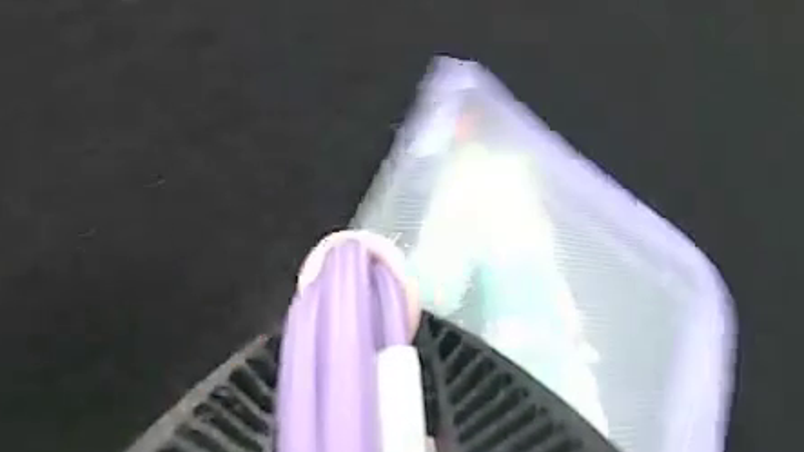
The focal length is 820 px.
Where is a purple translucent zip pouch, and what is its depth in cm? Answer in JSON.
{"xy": [648, 380], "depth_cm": 27.6}
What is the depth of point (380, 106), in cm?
29.3
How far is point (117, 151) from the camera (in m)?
0.266
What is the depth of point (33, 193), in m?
0.255
